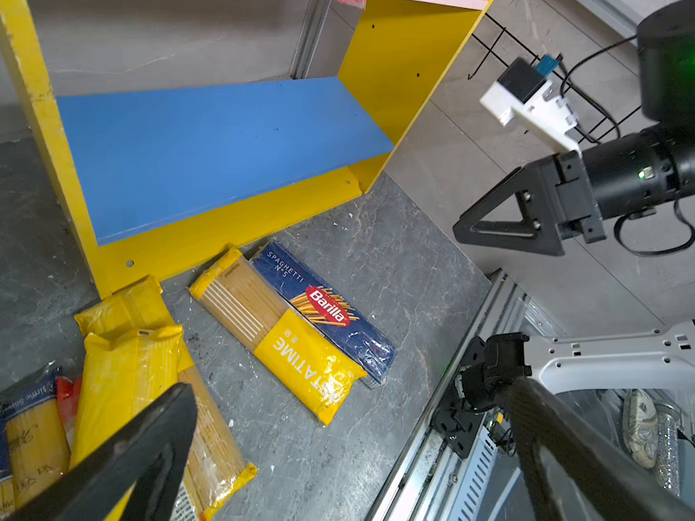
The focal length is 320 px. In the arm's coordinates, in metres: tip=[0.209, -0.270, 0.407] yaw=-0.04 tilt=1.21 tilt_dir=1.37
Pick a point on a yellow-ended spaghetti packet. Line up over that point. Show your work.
Yellow-ended spaghetti packet: at (285, 342)
Going straight down, the gripper lands at: (218, 487)
Gap right in the image ~ 0.052 m
Gap up in the image ~ 0.152 m
Image right, in the arm's axes = (cos(yaw), sin(yaw)) = (cos(-0.04), sin(-0.04)) = (0.999, -0.040)
Image up, in the arm's axes = (-sin(yaw), cos(yaw)) = (0.040, 0.999)
Move = gap right * image right + gap up * image up = 0.052 * (0.999, -0.040) + 0.152 * (0.040, 0.999) = (0.058, 0.150) m
New position = tip + move = (0.209, -0.270) + (0.058, 0.150) = (0.267, -0.120) m
Distance to move = sqrt(0.058**2 + 0.150**2) = 0.161 m
Already lined up (within 0.02 m)? 0.161 >= 0.02, so no
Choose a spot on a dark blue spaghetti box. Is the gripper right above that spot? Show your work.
Dark blue spaghetti box: at (340, 322)
Going straight down, the gripper lands at: (218, 487)
Gap right in the image ~ 0.132 m
Gap up in the image ~ 0.189 m
Image right, in the arm's axes = (cos(yaw), sin(yaw)) = (cos(-0.04), sin(-0.04)) = (0.999, -0.040)
Image up, in the arm's axes = (-sin(yaw), cos(yaw)) = (0.040, 0.999)
Move = gap right * image right + gap up * image up = 0.132 * (0.999, -0.040) + 0.189 * (0.040, 0.999) = (0.139, 0.184) m
New position = tip + move = (0.209, -0.270) + (0.139, 0.184) = (0.348, -0.086) m
Distance to move = sqrt(0.139**2 + 0.184**2) = 0.231 m
Lined up (within 0.02 m)? 0.231 >= 0.02, so no
